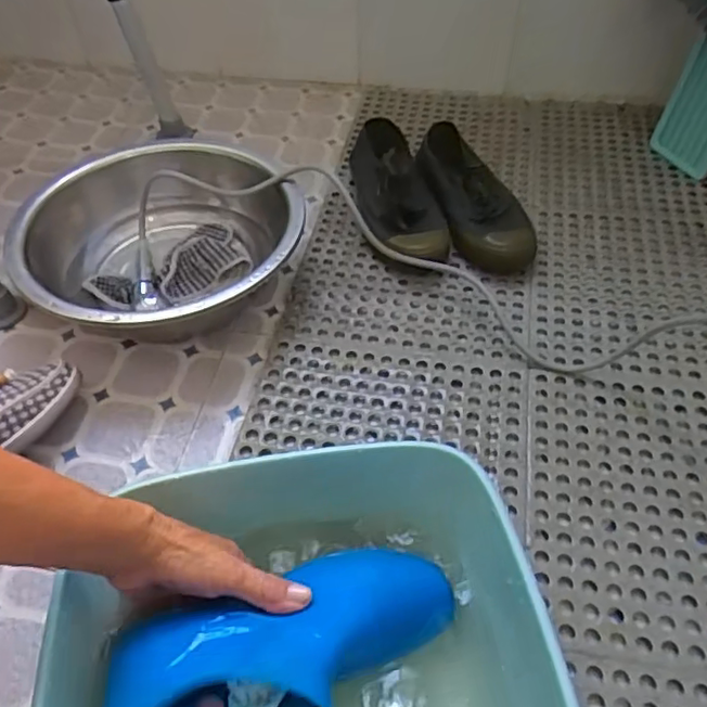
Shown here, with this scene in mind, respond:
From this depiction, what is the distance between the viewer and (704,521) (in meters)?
0.590

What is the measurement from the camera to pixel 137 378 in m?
0.715

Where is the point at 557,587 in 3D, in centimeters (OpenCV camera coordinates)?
(17.4, 19.9, 55.3)

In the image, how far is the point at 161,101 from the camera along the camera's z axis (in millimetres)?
1170

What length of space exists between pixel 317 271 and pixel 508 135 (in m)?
0.436

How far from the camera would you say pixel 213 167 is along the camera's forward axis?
33.52 inches

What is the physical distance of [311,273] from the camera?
82.0 cm

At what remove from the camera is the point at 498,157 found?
0.989 meters

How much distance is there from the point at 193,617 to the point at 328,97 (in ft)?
3.128

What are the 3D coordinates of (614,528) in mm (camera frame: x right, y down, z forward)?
(237, 159, 588)

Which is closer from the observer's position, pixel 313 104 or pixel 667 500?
pixel 667 500

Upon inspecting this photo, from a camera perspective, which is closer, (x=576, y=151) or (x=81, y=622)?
(x=81, y=622)

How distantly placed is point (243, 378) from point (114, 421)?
14.0 cm

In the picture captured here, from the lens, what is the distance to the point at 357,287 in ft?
2.621

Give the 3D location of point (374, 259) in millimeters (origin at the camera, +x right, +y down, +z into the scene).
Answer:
(27, -120, 826)

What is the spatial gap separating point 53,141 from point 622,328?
2.937 ft

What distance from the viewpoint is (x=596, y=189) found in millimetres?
932

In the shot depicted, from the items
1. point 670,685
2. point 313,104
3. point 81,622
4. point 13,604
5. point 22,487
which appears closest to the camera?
point 22,487

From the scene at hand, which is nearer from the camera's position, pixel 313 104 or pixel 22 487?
pixel 22 487

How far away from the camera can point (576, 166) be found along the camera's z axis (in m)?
0.967

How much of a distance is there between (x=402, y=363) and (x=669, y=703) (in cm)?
38.8

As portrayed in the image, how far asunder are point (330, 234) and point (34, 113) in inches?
25.23

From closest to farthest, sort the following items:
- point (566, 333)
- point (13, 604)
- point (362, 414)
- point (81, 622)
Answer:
point (81, 622), point (13, 604), point (362, 414), point (566, 333)
